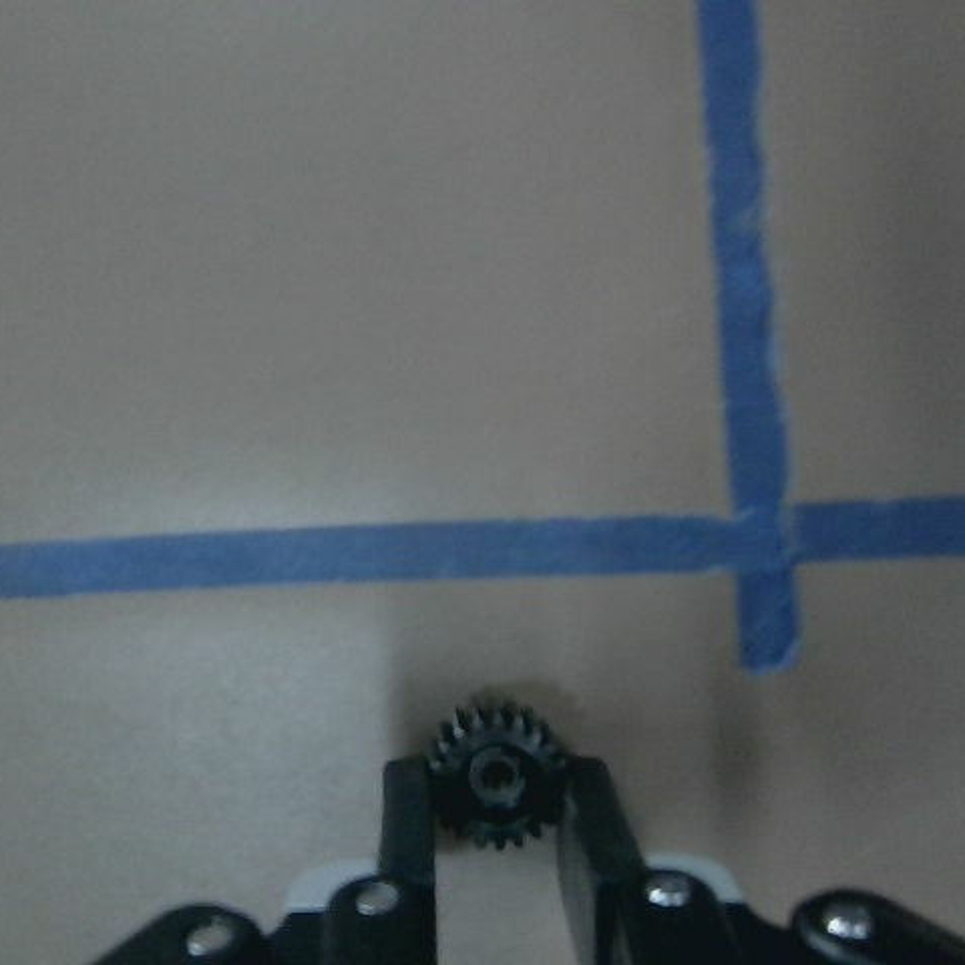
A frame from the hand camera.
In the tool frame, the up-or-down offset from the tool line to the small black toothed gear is 0.4 in up.
